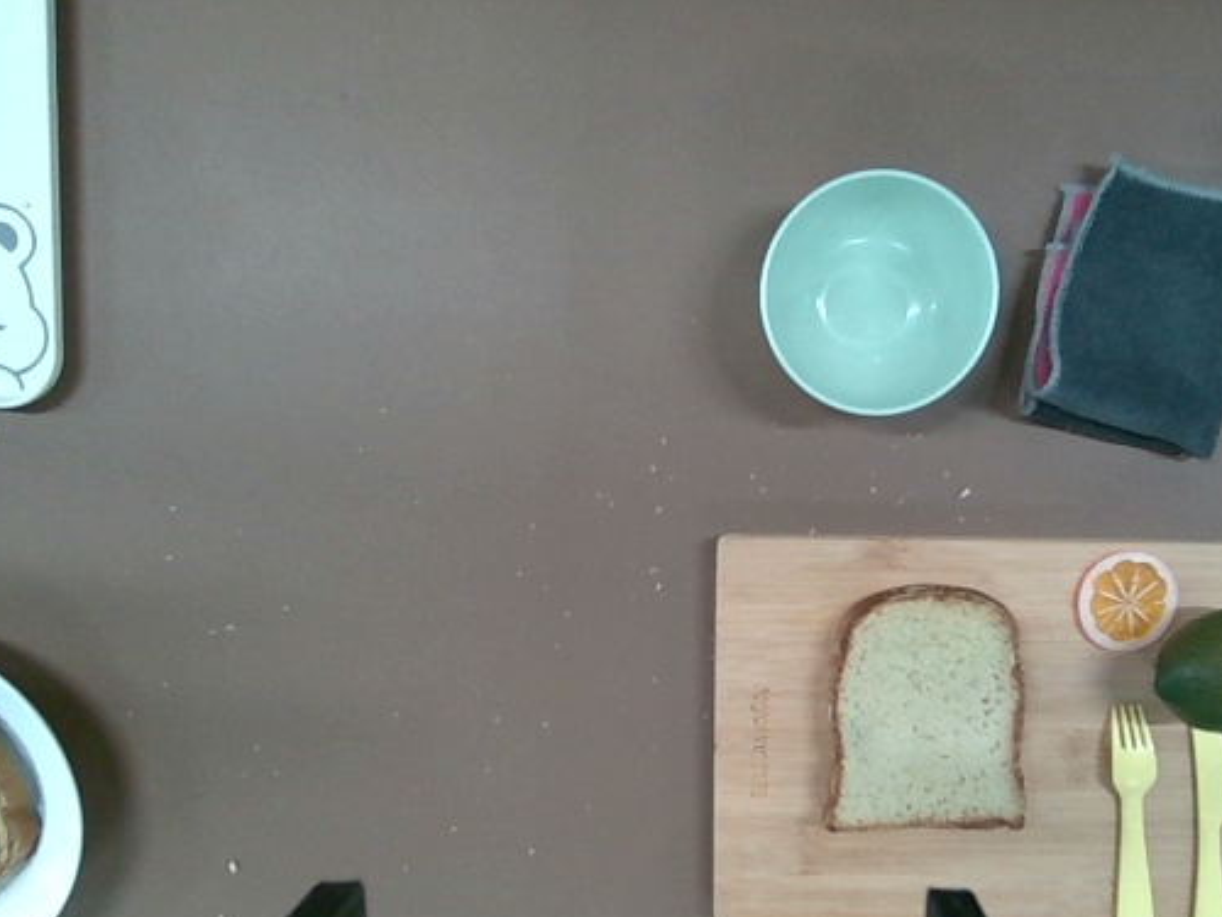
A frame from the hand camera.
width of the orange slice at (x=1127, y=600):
2.2 inches.
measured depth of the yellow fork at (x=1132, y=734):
21.4 inches.
